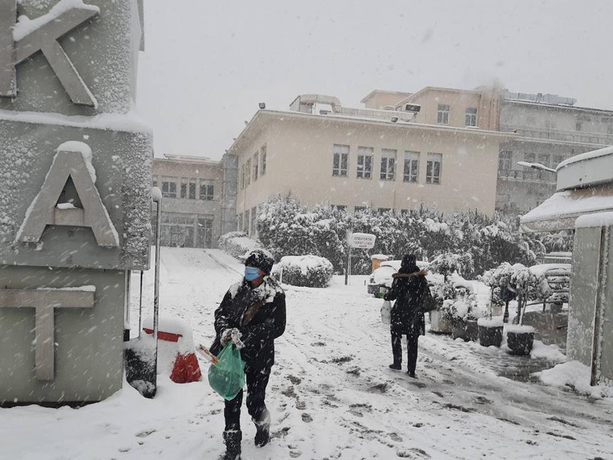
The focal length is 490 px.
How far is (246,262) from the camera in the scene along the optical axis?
165 inches

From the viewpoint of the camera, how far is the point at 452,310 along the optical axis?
10.2 m

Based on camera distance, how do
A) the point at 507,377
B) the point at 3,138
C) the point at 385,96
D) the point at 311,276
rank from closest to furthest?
the point at 3,138 < the point at 507,377 < the point at 311,276 < the point at 385,96

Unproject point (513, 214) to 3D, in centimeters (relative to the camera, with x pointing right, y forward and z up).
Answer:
(1342, 3309, 102)

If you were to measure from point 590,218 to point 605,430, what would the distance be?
3514mm

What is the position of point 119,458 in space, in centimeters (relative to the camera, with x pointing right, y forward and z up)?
(-148, 383, -180)

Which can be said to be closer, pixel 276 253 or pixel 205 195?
pixel 276 253

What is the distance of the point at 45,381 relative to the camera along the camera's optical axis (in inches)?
183

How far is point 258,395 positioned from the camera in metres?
4.17

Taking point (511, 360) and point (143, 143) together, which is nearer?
point (143, 143)

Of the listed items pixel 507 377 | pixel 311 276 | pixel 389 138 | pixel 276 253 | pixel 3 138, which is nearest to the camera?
pixel 3 138

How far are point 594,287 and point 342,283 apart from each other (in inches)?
495

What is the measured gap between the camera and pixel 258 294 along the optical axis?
411 centimetres

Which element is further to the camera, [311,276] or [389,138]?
[389,138]

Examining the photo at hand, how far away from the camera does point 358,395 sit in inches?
238

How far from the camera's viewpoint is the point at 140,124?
193 inches

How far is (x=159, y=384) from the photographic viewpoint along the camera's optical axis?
5.52 m

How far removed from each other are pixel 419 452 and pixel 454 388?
2.52 metres

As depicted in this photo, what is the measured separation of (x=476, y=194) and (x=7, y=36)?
27841 mm

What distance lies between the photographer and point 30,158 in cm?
463

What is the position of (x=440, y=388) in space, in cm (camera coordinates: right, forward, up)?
(177, 666, -209)

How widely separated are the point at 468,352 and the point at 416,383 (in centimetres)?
264

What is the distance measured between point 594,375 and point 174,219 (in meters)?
37.0
